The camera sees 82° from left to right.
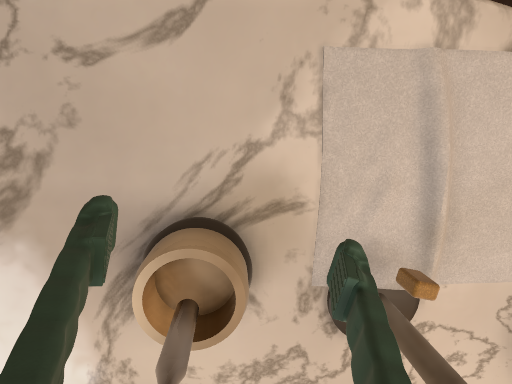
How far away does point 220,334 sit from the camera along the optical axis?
282mm

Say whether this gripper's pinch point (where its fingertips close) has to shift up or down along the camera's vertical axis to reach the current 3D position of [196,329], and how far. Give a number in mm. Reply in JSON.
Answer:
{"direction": "down", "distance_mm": 111}

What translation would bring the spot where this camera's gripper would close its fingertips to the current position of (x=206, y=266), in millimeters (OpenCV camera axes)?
(-37, 50, 140)

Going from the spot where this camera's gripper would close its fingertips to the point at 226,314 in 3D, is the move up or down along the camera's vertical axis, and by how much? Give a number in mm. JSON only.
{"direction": "down", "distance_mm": 95}

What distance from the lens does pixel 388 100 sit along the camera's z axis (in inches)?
12.83

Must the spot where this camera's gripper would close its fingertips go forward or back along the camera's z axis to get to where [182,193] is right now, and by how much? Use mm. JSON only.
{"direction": "forward", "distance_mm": 157}

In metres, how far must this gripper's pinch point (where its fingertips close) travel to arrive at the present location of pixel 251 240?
0.175

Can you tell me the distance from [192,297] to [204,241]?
0.083 meters

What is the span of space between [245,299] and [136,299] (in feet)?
0.327

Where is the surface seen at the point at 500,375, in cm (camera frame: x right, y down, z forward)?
(34.1, 25.6, 41.0)

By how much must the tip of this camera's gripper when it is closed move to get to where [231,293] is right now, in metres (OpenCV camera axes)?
(-0.011, 0.081, 0.148)

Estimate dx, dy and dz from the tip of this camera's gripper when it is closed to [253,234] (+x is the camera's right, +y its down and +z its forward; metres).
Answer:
(0.013, 0.020, 0.172)

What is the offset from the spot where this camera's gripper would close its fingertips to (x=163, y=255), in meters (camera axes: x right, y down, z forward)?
(-0.067, 0.027, 0.090)

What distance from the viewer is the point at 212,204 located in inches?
13.19

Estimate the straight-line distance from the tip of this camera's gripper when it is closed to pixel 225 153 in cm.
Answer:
16.9

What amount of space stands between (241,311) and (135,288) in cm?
10.0

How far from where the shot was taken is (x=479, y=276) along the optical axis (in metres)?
0.376

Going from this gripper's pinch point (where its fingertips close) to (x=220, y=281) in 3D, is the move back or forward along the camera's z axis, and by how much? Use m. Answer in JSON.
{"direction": "forward", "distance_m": 0.144}

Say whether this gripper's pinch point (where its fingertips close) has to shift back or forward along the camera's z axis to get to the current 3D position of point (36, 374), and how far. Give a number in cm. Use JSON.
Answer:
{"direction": "back", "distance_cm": 10.5}

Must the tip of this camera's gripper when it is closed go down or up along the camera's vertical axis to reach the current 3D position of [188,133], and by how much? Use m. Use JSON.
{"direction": "up", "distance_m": 0.093}
